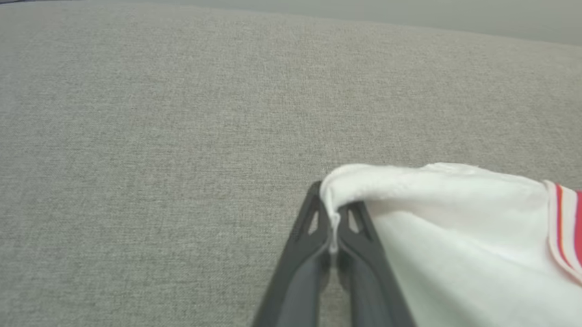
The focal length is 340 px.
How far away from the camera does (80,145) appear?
20.3cm

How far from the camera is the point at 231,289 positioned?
15.3 centimetres

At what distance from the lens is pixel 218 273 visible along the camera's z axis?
157mm

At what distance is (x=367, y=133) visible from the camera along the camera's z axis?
222 mm

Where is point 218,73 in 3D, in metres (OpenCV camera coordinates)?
(-0.054, -0.068, 0.256)

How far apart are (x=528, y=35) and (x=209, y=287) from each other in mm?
714

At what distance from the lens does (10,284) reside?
0.494ft

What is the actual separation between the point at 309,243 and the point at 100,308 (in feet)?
0.383

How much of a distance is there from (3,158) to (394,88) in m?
0.257

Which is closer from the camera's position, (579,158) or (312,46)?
(579,158)

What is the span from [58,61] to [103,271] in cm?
18.4

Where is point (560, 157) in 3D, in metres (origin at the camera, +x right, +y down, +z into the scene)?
(0.193, -0.004, 0.219)

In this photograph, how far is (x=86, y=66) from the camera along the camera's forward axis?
0.255m

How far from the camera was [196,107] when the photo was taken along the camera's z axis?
9.00 inches

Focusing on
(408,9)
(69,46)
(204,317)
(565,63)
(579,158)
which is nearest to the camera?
(204,317)

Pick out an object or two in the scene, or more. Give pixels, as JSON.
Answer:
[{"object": "cloth", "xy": [331, 206]}, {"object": "white sleeve", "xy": [450, 228]}]

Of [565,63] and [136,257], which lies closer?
[136,257]

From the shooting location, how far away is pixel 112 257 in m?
0.160
